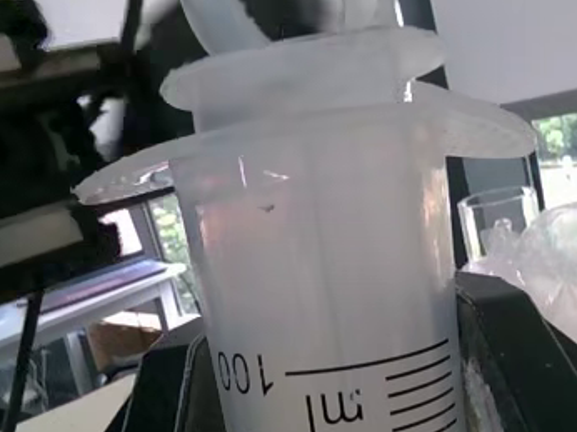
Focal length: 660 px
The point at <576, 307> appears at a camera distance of thirty-two centimetres.
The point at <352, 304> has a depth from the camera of seven centimetres.
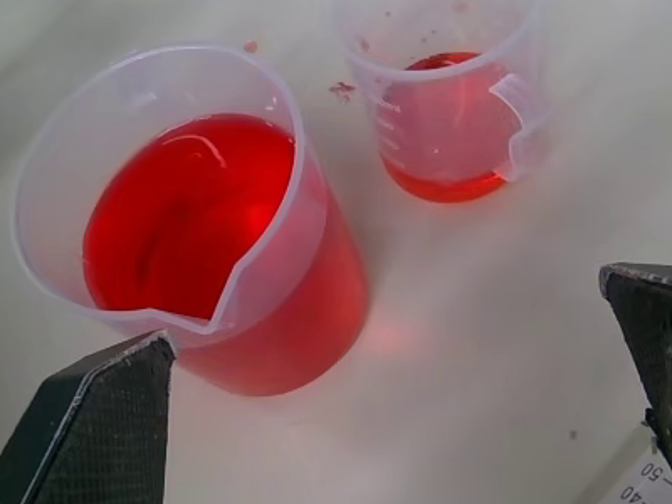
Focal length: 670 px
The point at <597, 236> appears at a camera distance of twenty-five centimetres.
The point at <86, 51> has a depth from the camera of thirty-six centimetres.
